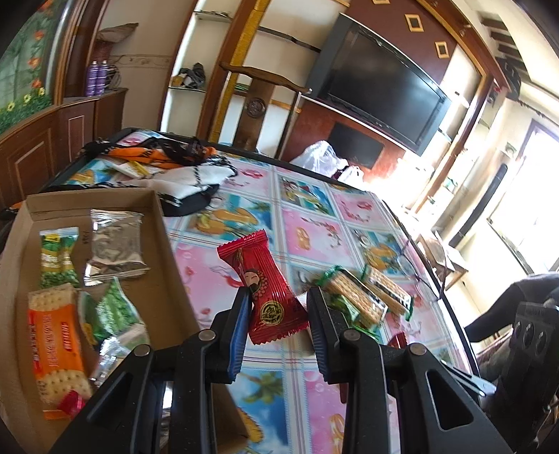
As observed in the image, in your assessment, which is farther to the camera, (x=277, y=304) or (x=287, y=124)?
(x=287, y=124)

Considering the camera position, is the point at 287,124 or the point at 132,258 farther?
the point at 287,124

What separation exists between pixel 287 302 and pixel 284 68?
1547mm

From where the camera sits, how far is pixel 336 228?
42.9 cm

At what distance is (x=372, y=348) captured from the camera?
0.066m

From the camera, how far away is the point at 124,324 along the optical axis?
0.137m

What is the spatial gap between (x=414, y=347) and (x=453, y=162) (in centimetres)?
259.5

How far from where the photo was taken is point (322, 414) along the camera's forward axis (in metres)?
0.152

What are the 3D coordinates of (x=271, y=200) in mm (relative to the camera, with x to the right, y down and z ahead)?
(-15, -50, 420)

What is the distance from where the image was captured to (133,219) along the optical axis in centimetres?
21.6

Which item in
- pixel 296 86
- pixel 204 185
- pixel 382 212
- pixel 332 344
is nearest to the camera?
pixel 332 344

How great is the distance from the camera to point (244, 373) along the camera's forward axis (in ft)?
0.553

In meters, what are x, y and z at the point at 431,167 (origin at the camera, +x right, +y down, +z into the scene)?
(1.594, -0.644, 1.863)

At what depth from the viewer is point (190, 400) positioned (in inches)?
1.71

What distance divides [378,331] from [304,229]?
0.684 feet

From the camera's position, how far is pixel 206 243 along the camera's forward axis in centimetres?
27.7

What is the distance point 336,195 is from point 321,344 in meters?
0.515

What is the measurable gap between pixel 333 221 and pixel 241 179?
0.681 ft

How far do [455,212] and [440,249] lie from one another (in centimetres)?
126.3

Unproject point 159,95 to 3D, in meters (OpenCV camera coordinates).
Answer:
(-0.815, -0.910, 1.148)

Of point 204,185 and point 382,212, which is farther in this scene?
point 382,212

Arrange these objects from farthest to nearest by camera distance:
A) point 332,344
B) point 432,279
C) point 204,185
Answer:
1. point 432,279
2. point 204,185
3. point 332,344

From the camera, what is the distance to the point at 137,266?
0.188 meters
